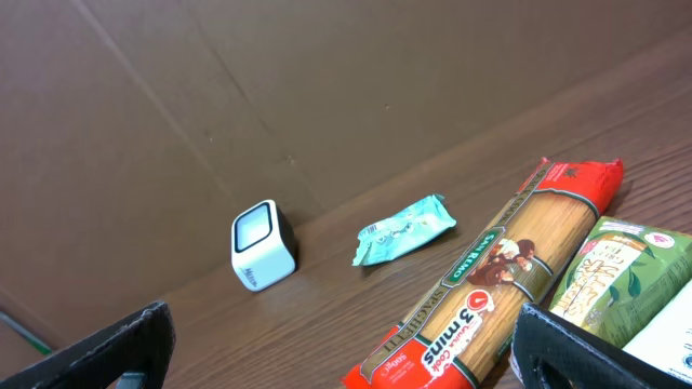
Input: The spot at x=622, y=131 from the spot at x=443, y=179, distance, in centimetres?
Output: 22.1
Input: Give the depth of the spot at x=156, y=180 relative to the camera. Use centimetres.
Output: 67.7
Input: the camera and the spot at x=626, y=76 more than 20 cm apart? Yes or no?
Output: Yes
